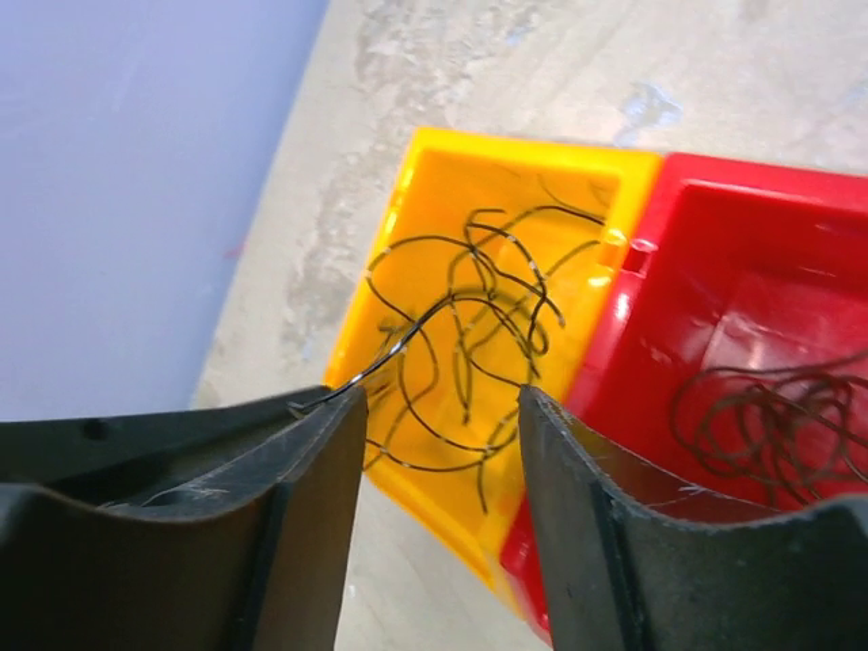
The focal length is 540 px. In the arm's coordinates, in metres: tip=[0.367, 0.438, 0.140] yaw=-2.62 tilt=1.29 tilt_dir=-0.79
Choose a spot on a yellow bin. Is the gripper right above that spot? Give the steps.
Yellow bin: at (579, 195)
Going straight down, the gripper lands at: (620, 436)
Offset right in the picture ≈ 0.016 m (as if seen from straight overhead; perspective puts the point's pixel left of the landing spot)
Offset up in the picture ≈ 0.090 m
Picture right, in the arm's axes = (cos(yaw), sin(yaw)) = (cos(-2.62), sin(-2.62)) = (-0.867, -0.498)
Picture up, in the arm's axes = (-sin(yaw), cos(yaw)) = (0.498, -0.867)
Move = offset right * picture right + offset up * picture up = 0.016 * (-0.867, -0.498) + 0.090 * (0.498, -0.867) = (0.031, -0.086) m
Target = tip + move = (0.367, 0.438) + (0.031, -0.086) = (0.398, 0.352) m
Distance to move = sqrt(0.031^2 + (-0.086)^2) = 0.091 m
Lined up (within 0.02 m)? 0.091 >= 0.02, so no
